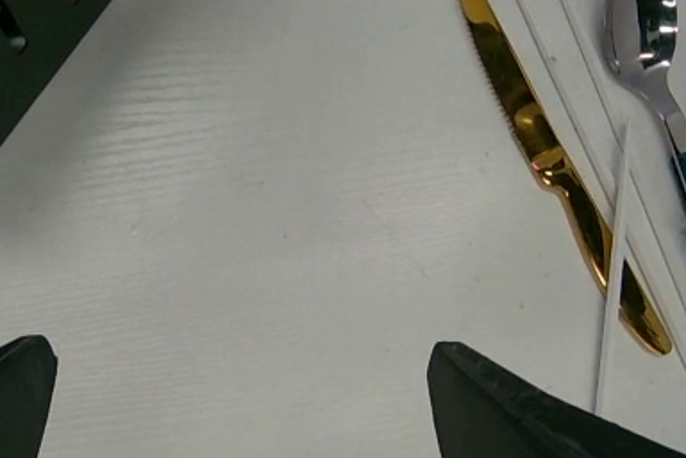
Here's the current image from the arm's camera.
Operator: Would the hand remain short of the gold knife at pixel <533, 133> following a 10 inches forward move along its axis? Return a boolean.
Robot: False
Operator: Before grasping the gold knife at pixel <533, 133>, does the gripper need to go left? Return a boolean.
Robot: False
